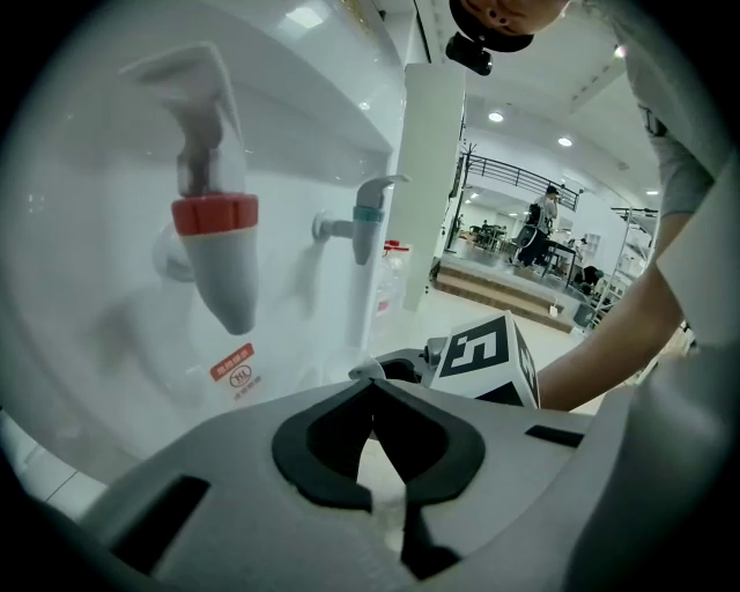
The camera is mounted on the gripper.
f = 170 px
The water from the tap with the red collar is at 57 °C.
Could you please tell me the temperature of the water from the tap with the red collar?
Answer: It is 57 °C.
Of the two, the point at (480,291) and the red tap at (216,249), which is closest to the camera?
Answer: The red tap at (216,249).
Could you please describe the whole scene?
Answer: A gripper with black-lined jaws is in front of a white water dispenser that has one tap with a red collar and another with a blue-green collar. A person in a cap leans in from the upper right, beside a black-and-white marker cube. Behind them is a bright room with ceiling lights, a raised floor with steps, and another person standing in the distance.
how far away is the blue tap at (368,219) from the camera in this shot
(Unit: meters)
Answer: 0.122 metres.
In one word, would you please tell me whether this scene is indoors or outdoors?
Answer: Indoors
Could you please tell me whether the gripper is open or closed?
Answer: The gripper looks closed, with the tips of its jaws meeting.
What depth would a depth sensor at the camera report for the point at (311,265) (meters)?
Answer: 0.151 metres.
